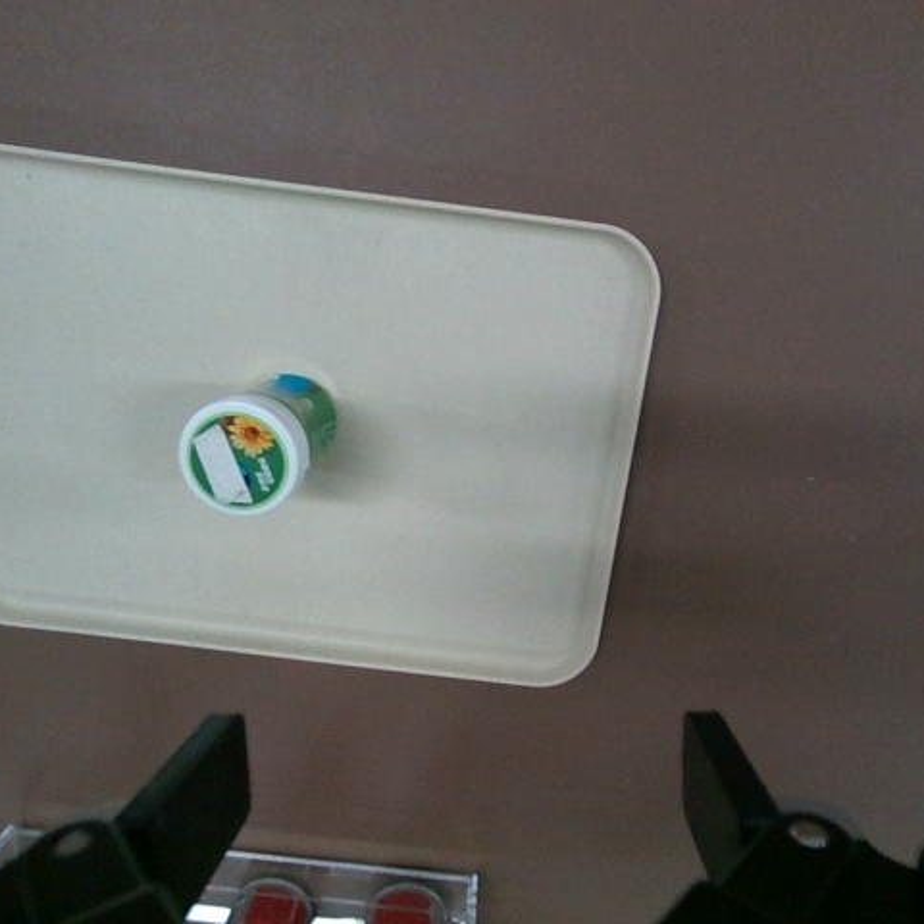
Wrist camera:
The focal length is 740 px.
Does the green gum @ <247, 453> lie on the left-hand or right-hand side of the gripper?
Left, judging by the image.

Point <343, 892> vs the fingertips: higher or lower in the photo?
In the photo, point <343, 892> appears lower than the fingertips.

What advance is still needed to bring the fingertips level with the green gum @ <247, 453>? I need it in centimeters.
The green gum @ <247, 453> is 17.8 cm ahead.

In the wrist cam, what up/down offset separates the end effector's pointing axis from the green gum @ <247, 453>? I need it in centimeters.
Around 3.5 cm up, I think.

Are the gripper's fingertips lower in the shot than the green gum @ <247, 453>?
Yes.

